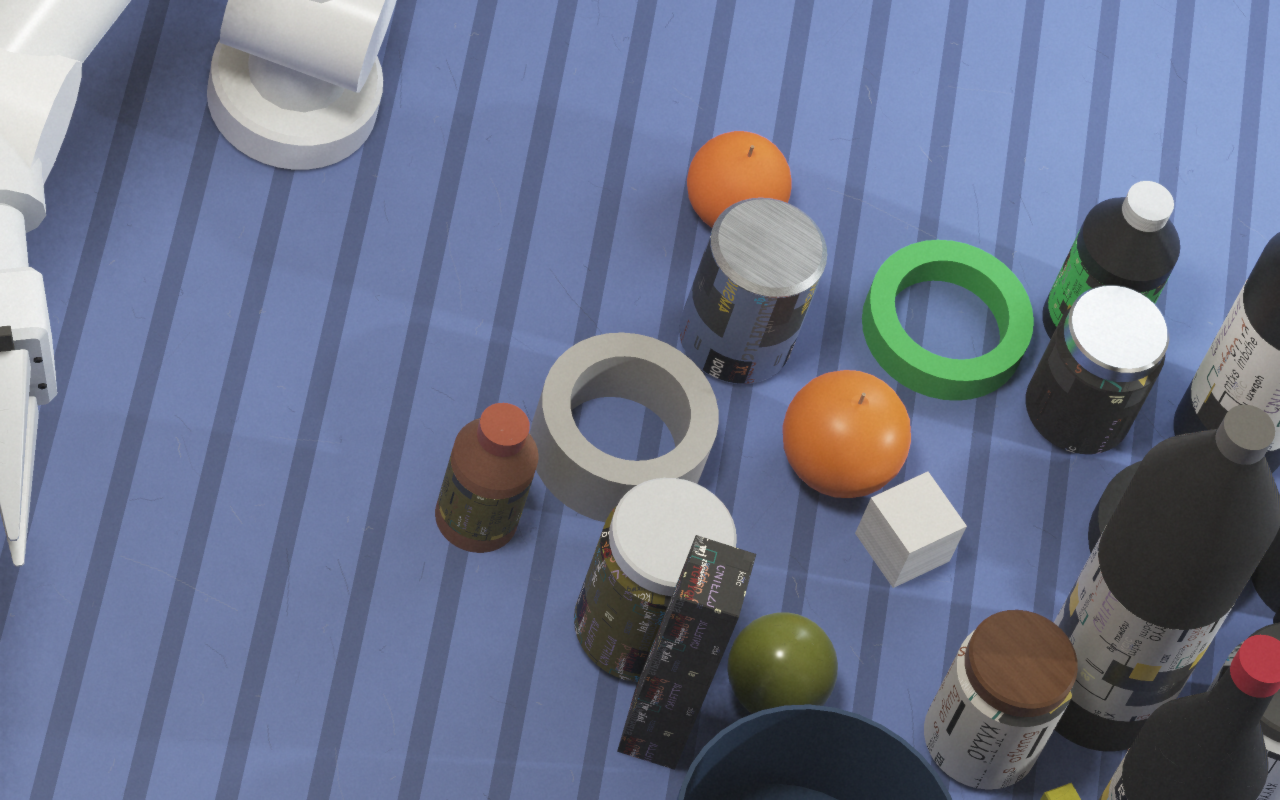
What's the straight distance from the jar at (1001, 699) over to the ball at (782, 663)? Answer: Around 13 cm.
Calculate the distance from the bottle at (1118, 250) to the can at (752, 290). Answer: Around 24 cm.
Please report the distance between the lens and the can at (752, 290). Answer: Around 271 cm.
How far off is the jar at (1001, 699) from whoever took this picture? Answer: Around 259 cm.
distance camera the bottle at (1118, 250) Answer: Around 277 cm.
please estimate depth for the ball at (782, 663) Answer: Around 262 cm.
